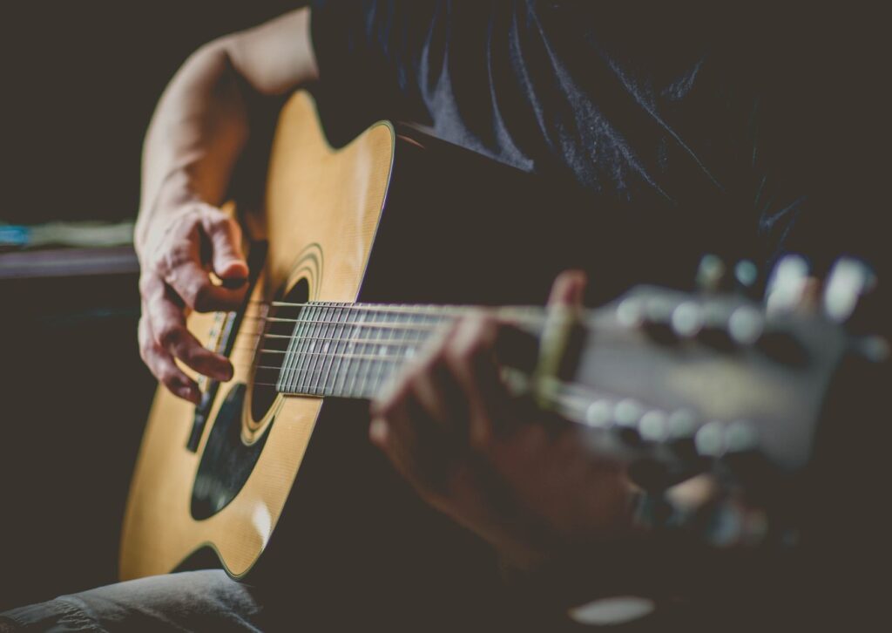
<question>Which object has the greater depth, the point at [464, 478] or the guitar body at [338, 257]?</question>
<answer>guitar body at [338, 257]</answer>
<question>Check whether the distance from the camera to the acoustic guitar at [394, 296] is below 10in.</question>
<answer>No</answer>
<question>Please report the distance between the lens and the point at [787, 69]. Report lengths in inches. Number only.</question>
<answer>15.8</answer>
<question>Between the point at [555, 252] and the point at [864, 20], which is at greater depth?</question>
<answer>point at [555, 252]</answer>
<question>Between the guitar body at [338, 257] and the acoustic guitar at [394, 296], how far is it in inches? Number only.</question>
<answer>2.2</answer>
